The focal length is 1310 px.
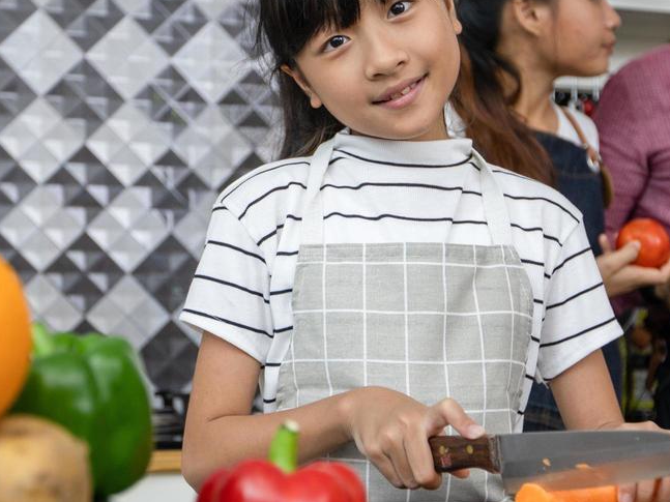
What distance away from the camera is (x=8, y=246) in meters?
2.38

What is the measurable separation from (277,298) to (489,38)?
102cm

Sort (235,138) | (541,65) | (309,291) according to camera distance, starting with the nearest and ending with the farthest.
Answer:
(309,291) → (541,65) → (235,138)

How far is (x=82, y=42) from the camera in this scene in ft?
8.02

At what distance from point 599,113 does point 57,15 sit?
100 centimetres

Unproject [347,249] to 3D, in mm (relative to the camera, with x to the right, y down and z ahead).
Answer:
(11, -1, 1231)

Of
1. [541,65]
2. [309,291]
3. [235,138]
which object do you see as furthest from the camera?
[235,138]

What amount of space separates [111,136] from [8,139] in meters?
0.19

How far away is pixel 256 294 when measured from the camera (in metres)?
1.24

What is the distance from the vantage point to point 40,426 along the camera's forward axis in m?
0.48

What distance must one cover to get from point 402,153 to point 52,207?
1254mm

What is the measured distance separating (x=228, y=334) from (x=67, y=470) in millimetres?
738

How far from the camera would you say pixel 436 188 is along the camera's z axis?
131 centimetres

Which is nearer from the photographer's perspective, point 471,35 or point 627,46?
point 471,35

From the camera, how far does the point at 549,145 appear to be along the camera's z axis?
2056 millimetres

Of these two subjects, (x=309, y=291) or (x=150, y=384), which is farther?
(x=150, y=384)

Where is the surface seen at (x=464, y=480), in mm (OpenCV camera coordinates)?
(115, 204, 1160)

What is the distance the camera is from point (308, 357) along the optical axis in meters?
1.22

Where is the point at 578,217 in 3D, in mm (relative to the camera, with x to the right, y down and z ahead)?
(250, -34, 1357)

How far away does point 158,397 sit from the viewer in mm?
2371

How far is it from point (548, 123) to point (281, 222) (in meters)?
0.97

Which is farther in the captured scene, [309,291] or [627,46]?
[627,46]

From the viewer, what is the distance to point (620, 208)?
7.24 feet
